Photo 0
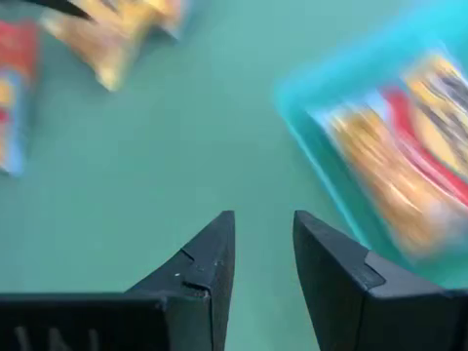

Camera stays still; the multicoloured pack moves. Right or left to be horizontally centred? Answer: Left
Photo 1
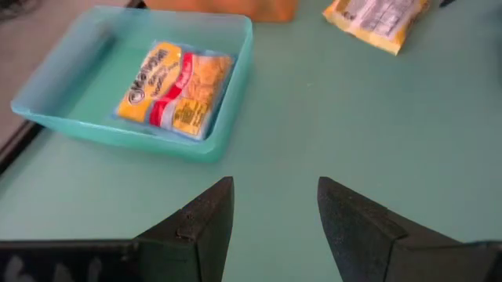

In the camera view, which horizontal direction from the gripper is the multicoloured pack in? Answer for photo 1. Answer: Left
